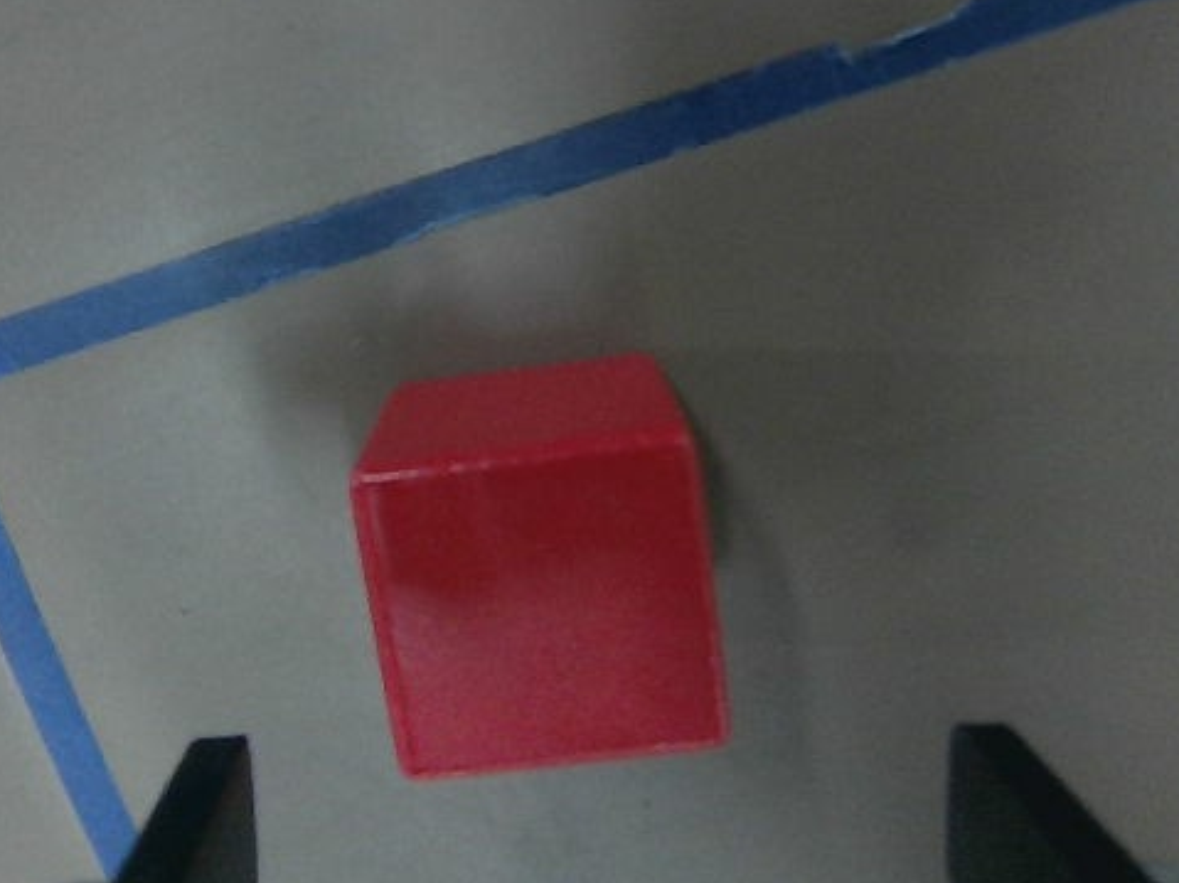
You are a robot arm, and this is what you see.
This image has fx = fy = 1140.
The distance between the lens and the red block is 16 cm.
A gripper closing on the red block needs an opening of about 5 cm.
